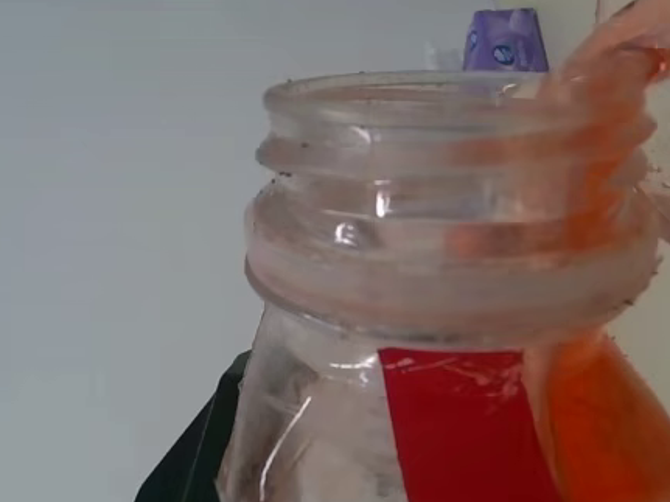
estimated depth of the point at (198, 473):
0.068 m
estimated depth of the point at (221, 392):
0.074 m
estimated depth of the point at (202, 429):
0.073 m
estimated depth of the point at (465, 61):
0.626 m
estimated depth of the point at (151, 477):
0.071 m
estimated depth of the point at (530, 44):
0.583 m
